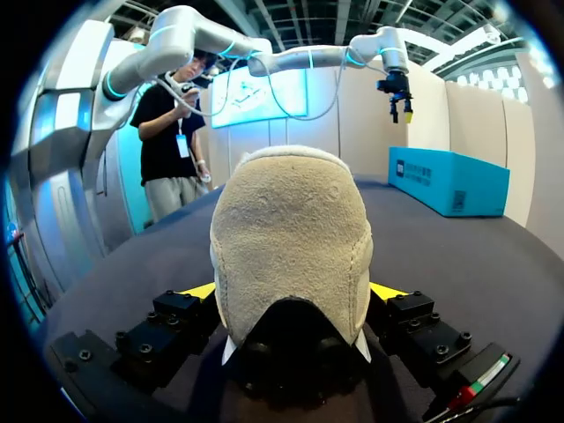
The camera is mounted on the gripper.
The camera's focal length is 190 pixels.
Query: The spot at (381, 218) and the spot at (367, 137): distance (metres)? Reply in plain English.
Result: From the spot at (381, 218) to the spot at (367, 137) it is 1.64 m.
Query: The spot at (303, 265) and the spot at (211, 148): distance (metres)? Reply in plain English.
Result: From the spot at (303, 265) to the spot at (211, 148) it is 2.46 m.
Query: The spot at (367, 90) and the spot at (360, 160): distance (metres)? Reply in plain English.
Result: From the spot at (367, 90) to the spot at (360, 160) it is 0.75 m.
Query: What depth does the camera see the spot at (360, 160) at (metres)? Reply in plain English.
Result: From the lens, the spot at (360, 160) is about 1.76 m away.
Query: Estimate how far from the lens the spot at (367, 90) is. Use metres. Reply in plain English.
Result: The camera sees the spot at (367, 90) at a depth of 1.40 m.
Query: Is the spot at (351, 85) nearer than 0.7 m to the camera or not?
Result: no
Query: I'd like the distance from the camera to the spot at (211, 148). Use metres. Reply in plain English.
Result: The distance between the camera and the spot at (211, 148) comes out to 2.09 m.
